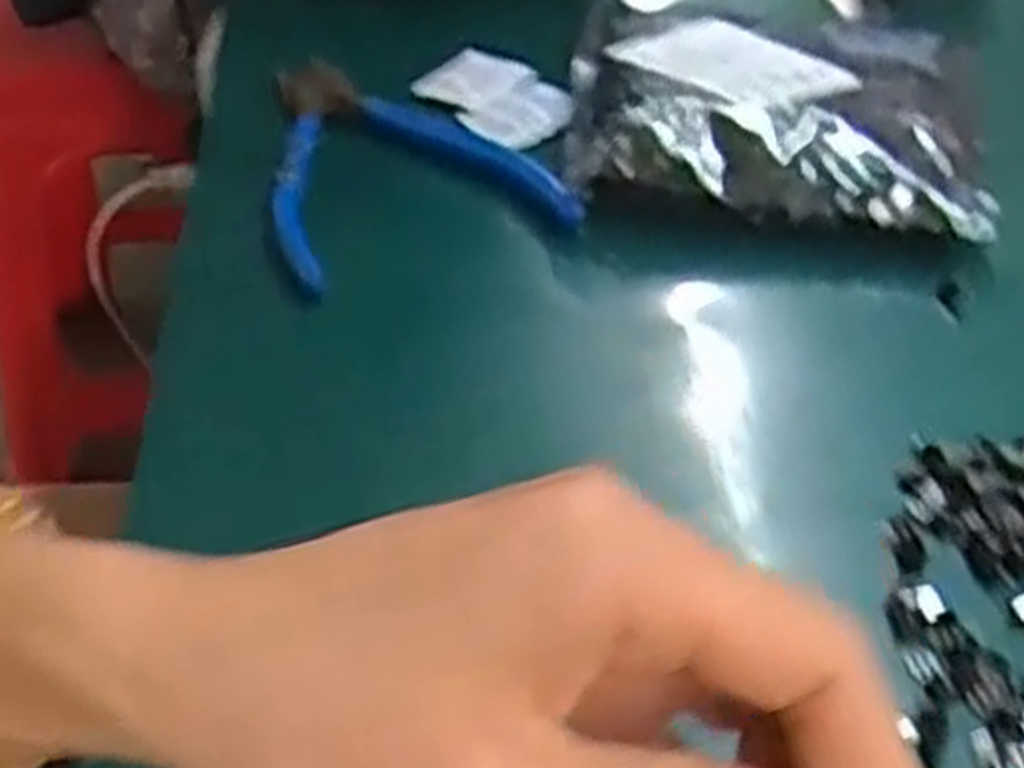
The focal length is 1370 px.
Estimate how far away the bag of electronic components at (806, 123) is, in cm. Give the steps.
Edges: (573, 96), (978, 142)
Physical size across the view: about 13.9 cm
Size in pixels = sqrt((978 - 573)^2 + (142 - 96)^2) = 408 px
Depth = focal length * physical size / size in pixels = 1370 * 13.9 / 408 = 46.7 cm
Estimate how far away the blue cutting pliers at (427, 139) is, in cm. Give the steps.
Edges: (268, 207), (587, 209)
Physical size across the view: about 11.3 cm
Size in pixels = sqrt((587 - 268)^2 + (209 - 207)^2) = 319 px
Depth = focal length * physical size / size in pixels = 1370 * 11.3 / 319 = 48.5 cm
